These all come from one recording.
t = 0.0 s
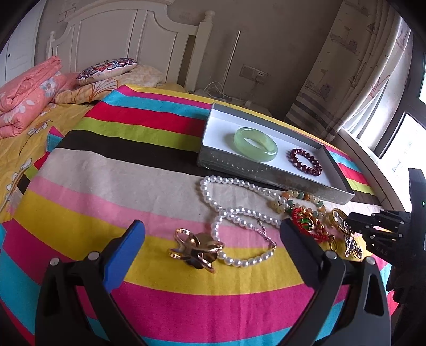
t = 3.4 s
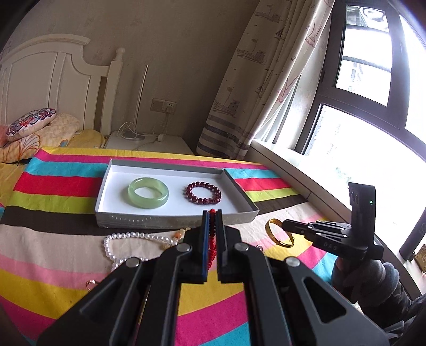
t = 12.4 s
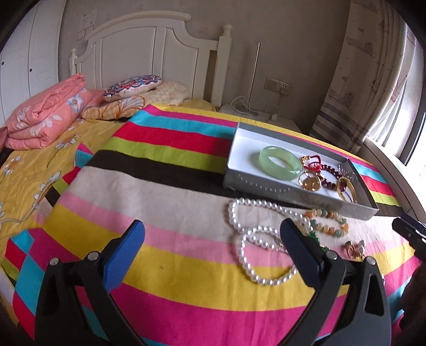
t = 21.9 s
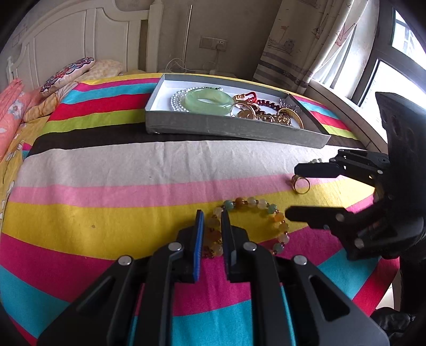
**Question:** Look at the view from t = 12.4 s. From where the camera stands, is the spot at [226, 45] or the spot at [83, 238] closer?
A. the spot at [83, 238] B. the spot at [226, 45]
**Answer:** A

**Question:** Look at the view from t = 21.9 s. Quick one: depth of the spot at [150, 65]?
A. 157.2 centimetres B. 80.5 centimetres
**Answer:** B

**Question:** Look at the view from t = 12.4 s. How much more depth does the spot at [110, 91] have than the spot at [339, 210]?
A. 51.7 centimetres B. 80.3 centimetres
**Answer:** A

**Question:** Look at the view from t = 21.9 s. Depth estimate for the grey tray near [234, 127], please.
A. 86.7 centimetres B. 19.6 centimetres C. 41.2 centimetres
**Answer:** B

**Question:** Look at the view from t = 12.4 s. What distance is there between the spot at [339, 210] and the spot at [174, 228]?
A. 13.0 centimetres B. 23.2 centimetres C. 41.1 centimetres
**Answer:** B

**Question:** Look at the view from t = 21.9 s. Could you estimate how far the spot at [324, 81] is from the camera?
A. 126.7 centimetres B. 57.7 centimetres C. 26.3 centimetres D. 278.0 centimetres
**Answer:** B

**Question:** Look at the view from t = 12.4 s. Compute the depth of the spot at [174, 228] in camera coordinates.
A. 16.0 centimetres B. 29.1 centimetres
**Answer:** A

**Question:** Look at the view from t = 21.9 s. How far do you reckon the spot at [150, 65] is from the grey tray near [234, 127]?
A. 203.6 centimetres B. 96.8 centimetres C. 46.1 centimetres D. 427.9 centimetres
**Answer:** B

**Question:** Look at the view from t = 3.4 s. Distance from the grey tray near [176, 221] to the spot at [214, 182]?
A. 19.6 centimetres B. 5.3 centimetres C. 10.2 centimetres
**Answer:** A

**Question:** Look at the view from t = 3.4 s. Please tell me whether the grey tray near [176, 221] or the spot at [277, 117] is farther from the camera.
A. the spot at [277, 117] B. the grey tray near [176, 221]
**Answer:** A

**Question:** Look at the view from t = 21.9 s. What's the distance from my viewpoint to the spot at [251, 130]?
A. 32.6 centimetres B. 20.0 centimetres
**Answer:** B

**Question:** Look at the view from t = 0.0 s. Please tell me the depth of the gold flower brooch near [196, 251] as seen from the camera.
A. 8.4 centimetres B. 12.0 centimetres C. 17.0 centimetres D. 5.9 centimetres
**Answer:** B

